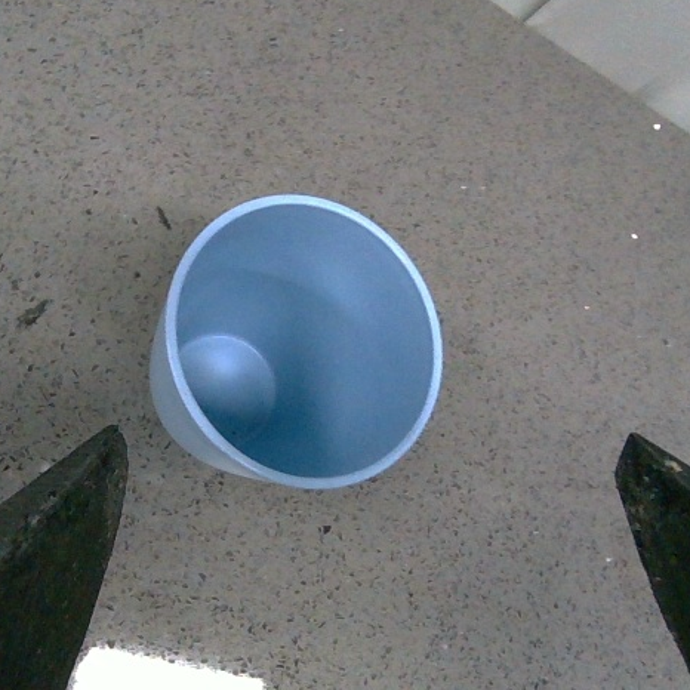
forward distance from the jaw tips along the tool axis to the blue cup near (296, 353): 13 cm
the blue cup near (296, 353) side relative to gripper (left/right): left
